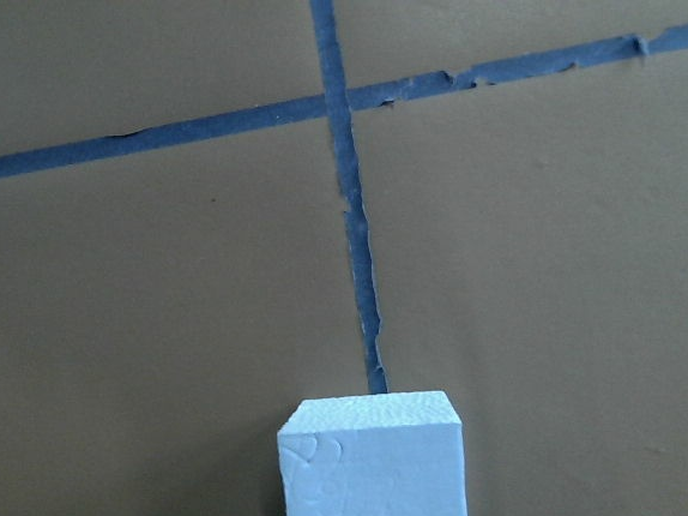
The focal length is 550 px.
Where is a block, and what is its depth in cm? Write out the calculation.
Position in the image: (372, 465)
Edge pixels: (286, 493), (463, 482)
Apparent size = √((463 − 286)² + (493 − 482)²) = 177 px
Real size ≈ 5.6 cm
Depth = focal length × real size / apparent size = 550 × 5.6 / 177 = 17.4 cm
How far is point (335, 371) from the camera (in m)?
0.238
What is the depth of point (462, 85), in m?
0.235
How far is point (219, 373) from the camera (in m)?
0.244
